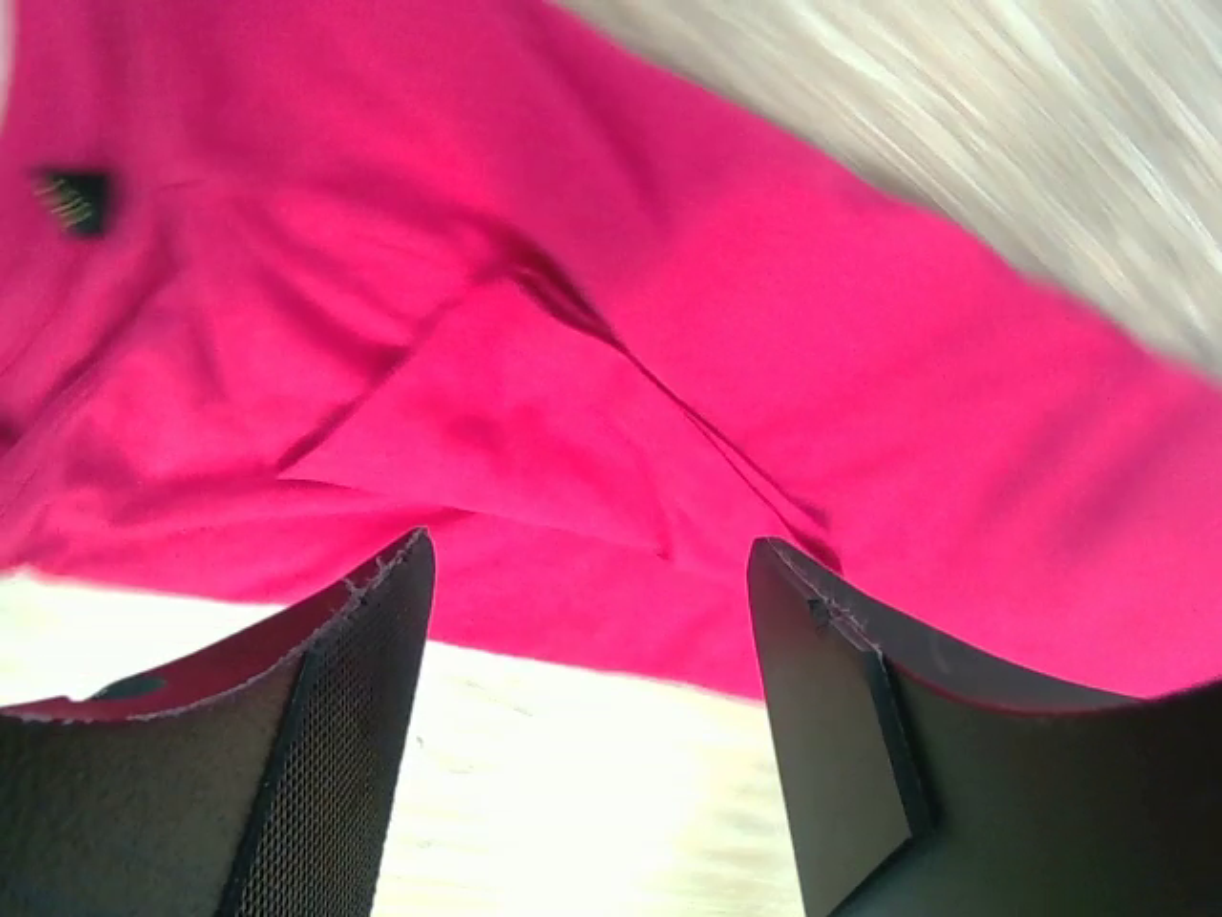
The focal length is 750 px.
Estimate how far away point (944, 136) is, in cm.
21.3
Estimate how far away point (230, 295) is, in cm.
17.9
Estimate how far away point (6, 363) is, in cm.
17.7
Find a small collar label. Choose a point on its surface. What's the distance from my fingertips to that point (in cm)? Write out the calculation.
Where the fingertips would meet: at (595, 554), depth ≈ 14.9 cm
Small collar label: at (73, 199), depth ≈ 16.7 cm
Ahead = object depth − fingertip depth = 16.7 − 14.9 = 1.8 cm
Right of the fingertips ≈ -11.9 cm
Down from the fingertips ≈ -7.8 cm
Total distance = √(ahead² + right² + down²) = √(1.8² + (-11.9)² + (-7.8)²) = 14.3 cm
